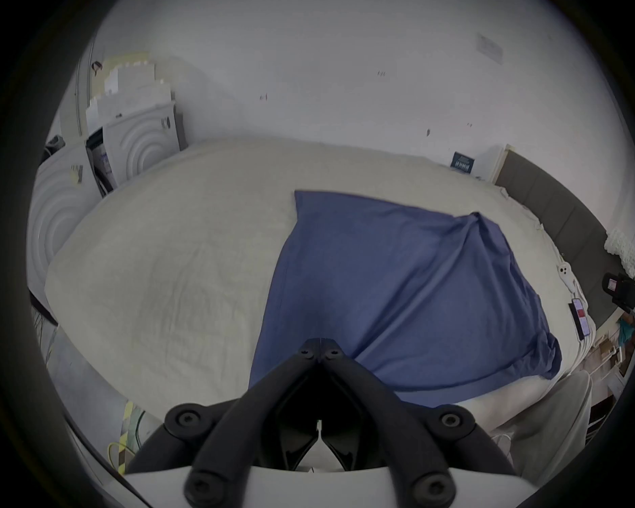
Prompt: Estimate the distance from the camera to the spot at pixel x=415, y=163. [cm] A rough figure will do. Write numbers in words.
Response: Eighty-two centimetres.

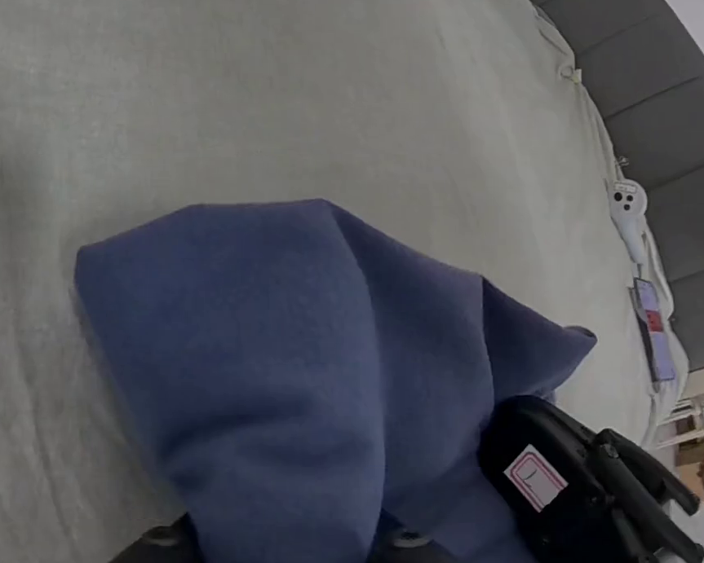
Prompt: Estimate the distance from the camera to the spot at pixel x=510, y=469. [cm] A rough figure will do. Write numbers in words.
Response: Seventeen centimetres.

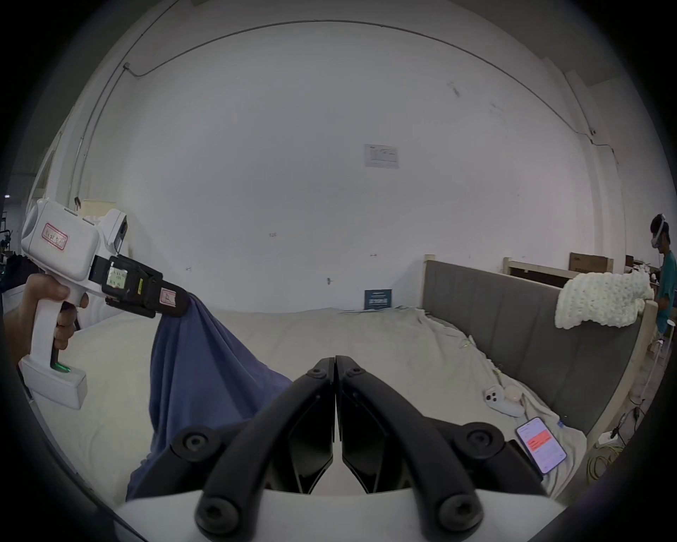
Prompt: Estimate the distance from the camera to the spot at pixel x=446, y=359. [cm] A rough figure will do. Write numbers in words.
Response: Fifty-eight centimetres.

